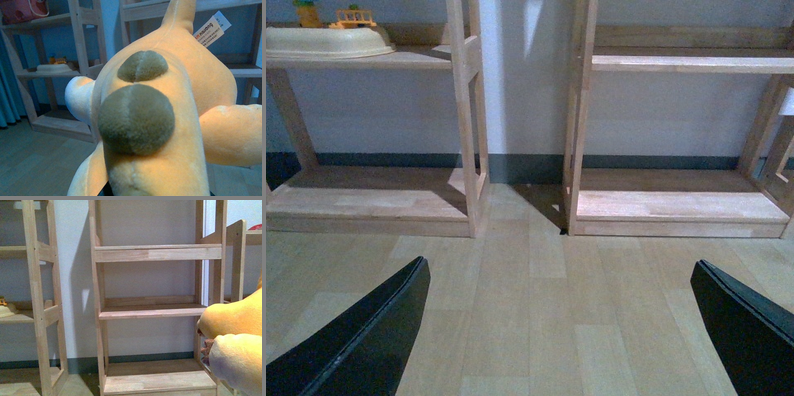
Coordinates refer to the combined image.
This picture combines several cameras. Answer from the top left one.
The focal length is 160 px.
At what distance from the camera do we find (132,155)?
2.41 inches

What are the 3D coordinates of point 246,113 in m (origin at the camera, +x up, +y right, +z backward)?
(-0.009, 0.079, -0.110)

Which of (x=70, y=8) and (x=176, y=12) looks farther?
(x=70, y=8)

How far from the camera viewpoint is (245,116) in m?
0.11

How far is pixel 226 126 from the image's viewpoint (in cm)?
10.5

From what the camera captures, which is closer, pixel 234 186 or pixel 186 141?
pixel 186 141

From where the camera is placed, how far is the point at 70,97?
16.4cm

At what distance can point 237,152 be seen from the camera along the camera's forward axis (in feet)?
0.34

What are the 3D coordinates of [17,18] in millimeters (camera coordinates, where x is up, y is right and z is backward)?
(475, -662, -941)

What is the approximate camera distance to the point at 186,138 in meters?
0.07

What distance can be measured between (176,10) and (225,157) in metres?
0.14

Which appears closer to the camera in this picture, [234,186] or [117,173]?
[117,173]

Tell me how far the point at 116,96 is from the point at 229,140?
84 mm

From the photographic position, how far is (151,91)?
0.06 metres

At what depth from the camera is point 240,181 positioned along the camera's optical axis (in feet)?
2.27
